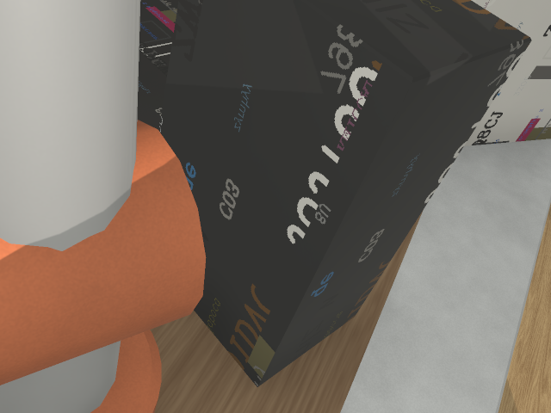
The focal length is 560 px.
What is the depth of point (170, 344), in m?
0.25
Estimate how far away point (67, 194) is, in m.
0.12
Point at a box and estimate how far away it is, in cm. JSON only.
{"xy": [318, 149], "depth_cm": 16.7}
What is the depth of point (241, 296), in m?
0.23
